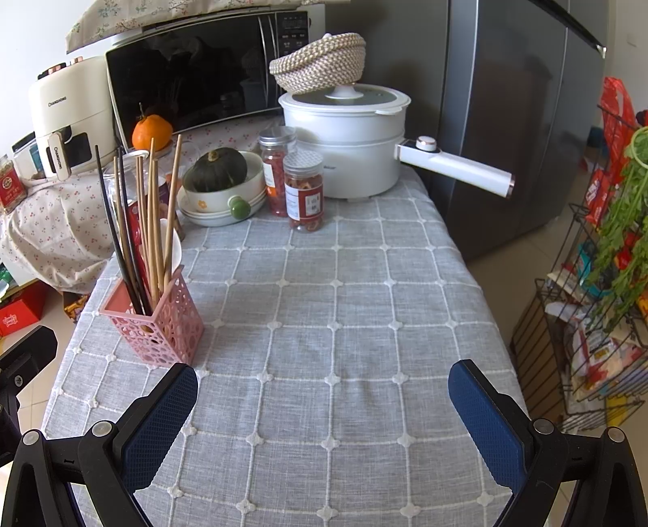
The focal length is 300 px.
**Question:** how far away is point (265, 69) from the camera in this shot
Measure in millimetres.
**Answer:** 559 mm

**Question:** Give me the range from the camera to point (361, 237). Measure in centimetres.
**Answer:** 47.4 cm

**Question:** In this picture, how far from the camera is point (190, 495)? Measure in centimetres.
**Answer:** 20.9 cm

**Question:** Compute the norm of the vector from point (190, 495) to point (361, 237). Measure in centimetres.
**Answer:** 41.9 cm

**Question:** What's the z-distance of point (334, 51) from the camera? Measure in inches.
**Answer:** 15.5 in

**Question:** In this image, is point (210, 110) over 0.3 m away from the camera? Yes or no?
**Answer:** yes

